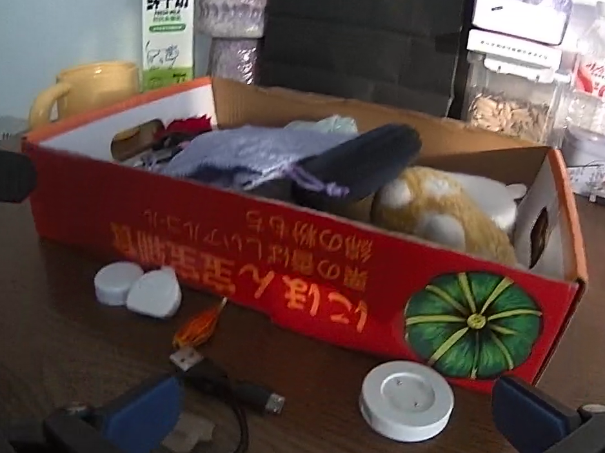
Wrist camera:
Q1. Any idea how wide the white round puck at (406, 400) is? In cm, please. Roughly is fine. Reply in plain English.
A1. The white round puck at (406, 400) has a width of 4 centimetres.

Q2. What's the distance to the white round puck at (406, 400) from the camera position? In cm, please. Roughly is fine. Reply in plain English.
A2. Looking through the camera, the white round puck at (406, 400) is about 20 centimetres away.

